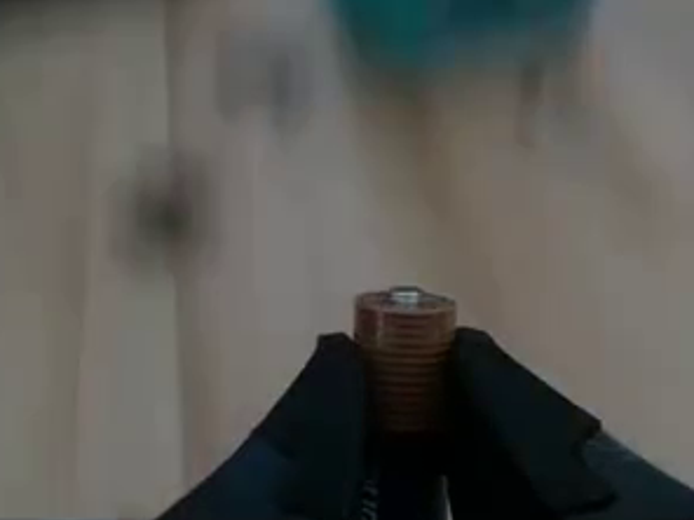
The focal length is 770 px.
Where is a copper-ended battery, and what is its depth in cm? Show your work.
Location: (406, 317)
Opposite edges: (405, 286), (405, 432)
Size in pixels = 432 − 286 = 146 px
Actual size ≈ 1.8 cm
Depth = focal length × actual size ÷ size in pixels = 770 × 1.8 ÷ 146 = 9.5 cm
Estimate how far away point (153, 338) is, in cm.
34.4
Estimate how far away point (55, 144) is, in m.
0.447
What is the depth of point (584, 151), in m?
0.365
